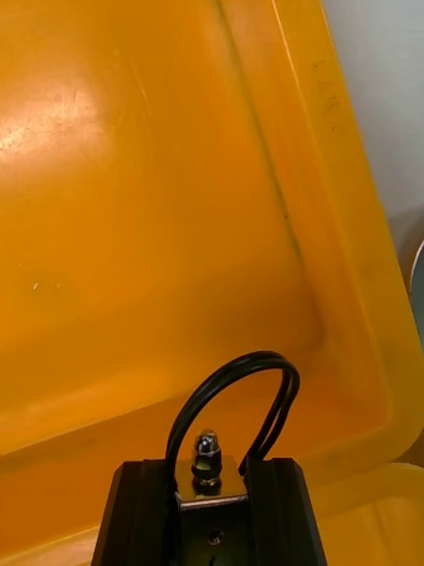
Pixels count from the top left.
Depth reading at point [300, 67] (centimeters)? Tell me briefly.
Estimated at 14.4 centimeters.

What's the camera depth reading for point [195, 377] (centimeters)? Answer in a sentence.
I'd estimate 24.2 centimeters.

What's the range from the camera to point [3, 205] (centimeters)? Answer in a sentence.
It's roughly 21.4 centimeters from the lens.

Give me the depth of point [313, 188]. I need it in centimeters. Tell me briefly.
Close to 16.5 centimeters.

